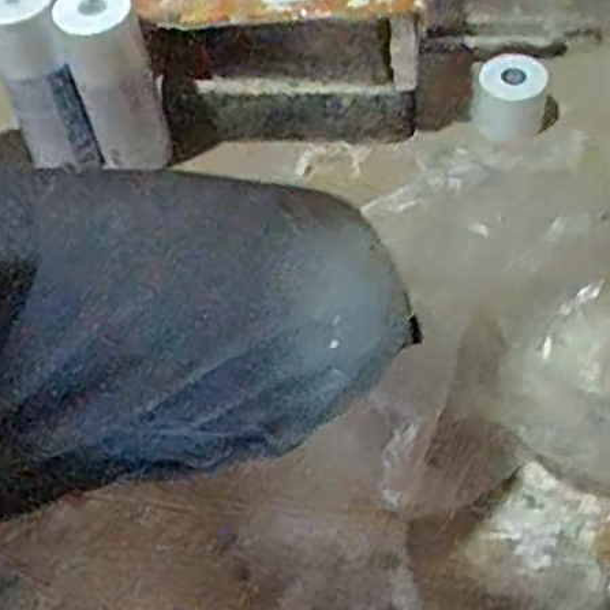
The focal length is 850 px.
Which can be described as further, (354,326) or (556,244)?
(556,244)

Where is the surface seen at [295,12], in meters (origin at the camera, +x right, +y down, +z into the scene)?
(-0.008, -0.241, 0.699)

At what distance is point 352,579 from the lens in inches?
21.39

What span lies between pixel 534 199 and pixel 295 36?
0.24 metres

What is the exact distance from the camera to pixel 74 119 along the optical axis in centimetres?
73.0

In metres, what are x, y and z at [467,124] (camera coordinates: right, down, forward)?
(0.154, -0.170, 0.799)

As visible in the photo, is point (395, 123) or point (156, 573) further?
point (395, 123)

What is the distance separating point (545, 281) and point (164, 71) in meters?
0.37

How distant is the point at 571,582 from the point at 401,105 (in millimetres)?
435

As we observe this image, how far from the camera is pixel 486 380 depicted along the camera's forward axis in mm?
645

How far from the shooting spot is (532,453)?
1.877 ft

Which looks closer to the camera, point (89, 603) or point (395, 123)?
point (89, 603)

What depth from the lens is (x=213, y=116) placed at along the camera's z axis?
2.602 ft

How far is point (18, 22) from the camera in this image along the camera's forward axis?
25.86 inches

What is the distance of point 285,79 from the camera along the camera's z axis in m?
0.76

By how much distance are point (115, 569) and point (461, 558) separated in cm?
22.3

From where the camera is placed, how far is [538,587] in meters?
0.54

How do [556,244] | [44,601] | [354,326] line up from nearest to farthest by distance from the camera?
[354,326]
[44,601]
[556,244]

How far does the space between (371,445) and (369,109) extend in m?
0.38

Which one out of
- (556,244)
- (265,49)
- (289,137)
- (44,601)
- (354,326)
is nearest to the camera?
(354,326)

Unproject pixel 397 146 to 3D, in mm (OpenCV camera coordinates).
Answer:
(87, -148, 792)

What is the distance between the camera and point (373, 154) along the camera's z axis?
0.80 m

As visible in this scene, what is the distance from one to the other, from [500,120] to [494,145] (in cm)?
2.3
